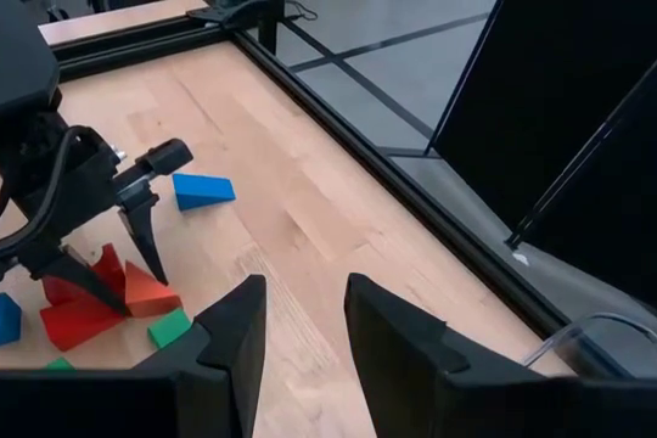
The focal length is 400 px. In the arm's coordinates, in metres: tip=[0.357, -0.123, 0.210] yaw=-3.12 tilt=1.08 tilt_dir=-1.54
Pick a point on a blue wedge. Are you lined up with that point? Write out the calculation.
Blue wedge: pixel (206, 190)
Where the gripper would land if it went straight down: below the picture
Error right in the picture ≈ -0.085 m
Error up in the picture ≈ 0.232 m
Picture right, in the arm's axes = (cos(yaw), sin(yaw)) = (cos(-3.12), sin(-3.12)) = (-1.000, -0.022)
Picture up, in the arm's axes = (-sin(yaw), cos(yaw)) = (0.022, -1.000)
Move = error right × picture right + error up × picture up = -0.085 × (-1.000, -0.022) + 0.232 × (0.022, -1.000) = (0.090, -0.230) m
Goal = tip + move = (0.357, -0.123) + (0.090, -0.230) = (0.447, -0.353) m
Length of the move = √(0.090² + (-0.230)²) = 0.247 m
Lined up (within 0.02 m)? 0.247 ≥ 0.02, so no
